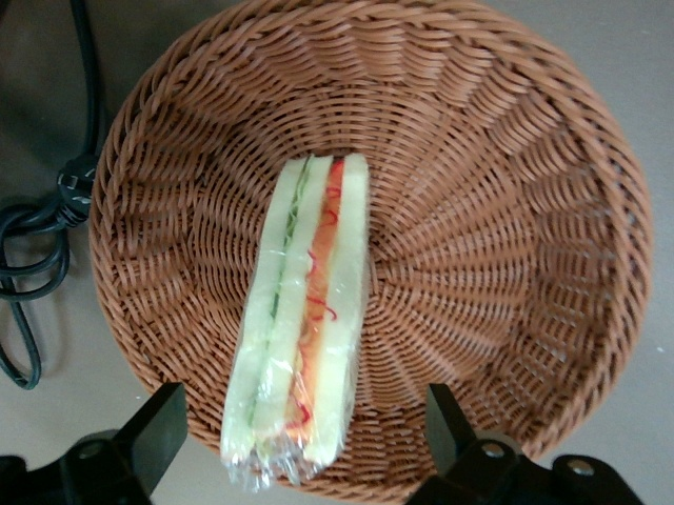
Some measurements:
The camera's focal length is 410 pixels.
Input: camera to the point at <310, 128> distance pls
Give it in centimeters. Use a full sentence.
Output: The camera sees the point at <310, 128> at a depth of 23.1 centimeters.
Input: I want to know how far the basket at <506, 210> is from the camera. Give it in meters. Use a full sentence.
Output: Measured from the camera, the basket at <506, 210> is 0.231 meters away.
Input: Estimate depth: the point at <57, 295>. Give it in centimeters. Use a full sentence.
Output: The point at <57, 295> appears at a camera distance of 31.6 centimeters.
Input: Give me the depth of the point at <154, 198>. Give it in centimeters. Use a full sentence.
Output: From where the picture was taken, the point at <154, 198> is about 23.7 centimeters away.
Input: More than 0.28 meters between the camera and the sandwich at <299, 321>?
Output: no
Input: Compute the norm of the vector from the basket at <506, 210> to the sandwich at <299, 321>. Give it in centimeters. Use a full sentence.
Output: The estimated distance from the sandwich at <299, 321> to the basket at <506, 210> is 13.4 centimeters.
